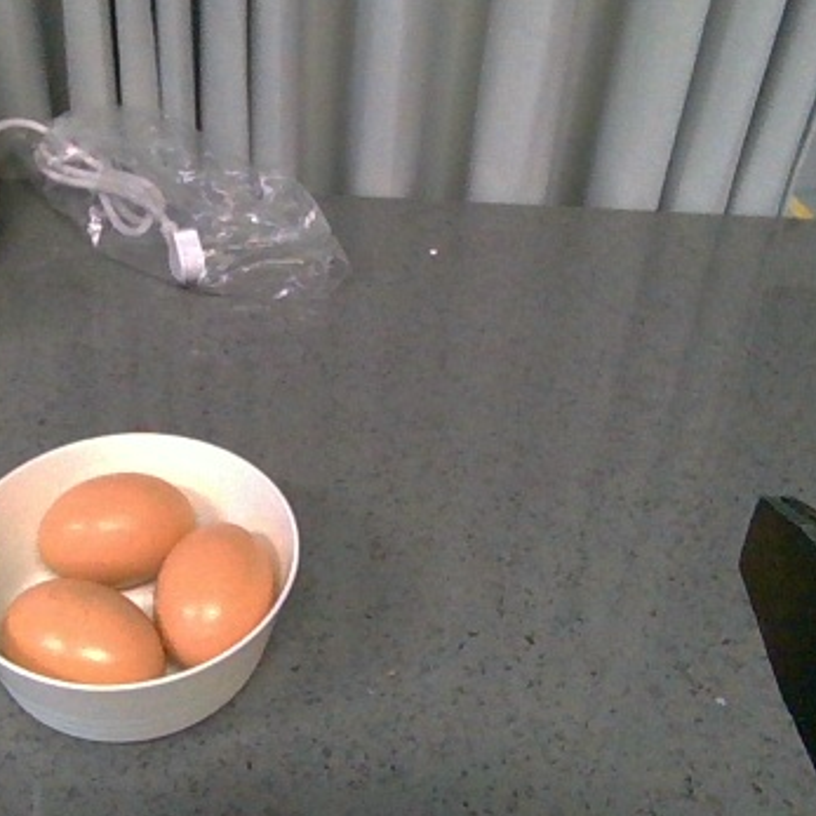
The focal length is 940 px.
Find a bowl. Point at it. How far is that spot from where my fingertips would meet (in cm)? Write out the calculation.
Where the fingertips would meet: pixel (345, 520), depth ≈ 10.0 cm
Bowl: pixel (226, 487), depth ≈ 36.5 cm
Ahead = object depth - fingertip depth = 36.5 - 10.0 = 26.5 cm
Right of the fingertips ≈ -2.5 cm
Down from the fingertips ≈ 4.7 cm
Straight-line distance = √(ahead² + right² + down²) = √(26.5² + (-2.5)² + 4.7²) = 27.0 cm
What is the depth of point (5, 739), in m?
0.31
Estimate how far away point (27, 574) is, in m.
0.35
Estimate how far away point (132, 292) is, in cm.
58.2
